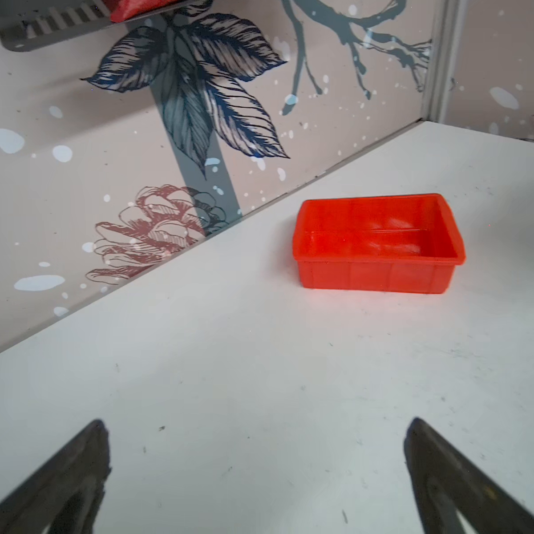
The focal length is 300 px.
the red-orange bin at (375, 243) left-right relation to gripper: Right.
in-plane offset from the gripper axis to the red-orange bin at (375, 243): Right 7.5 inches, then down 3.7 inches.
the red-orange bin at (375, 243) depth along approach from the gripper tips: 14.0 inches.
